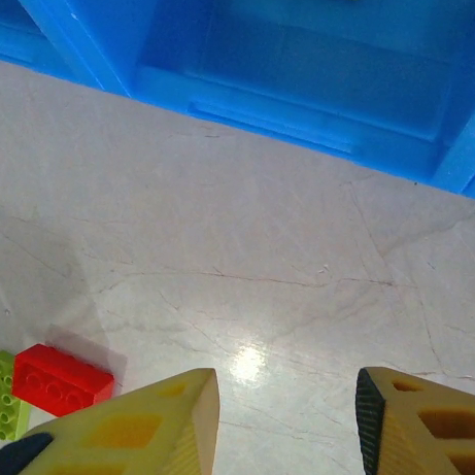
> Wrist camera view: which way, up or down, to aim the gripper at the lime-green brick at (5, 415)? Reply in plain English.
For pointing at the lime-green brick at (5, 415), the required shift in the wrist image is down.
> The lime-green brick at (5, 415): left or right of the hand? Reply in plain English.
The lime-green brick at (5, 415) is positioned to the gripper's left.
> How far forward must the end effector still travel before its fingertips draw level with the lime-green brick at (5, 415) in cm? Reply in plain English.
Along the gripper's pointing direction, the lime-green brick at (5, 415) lies ahead of the fingertips by 13.9 cm.
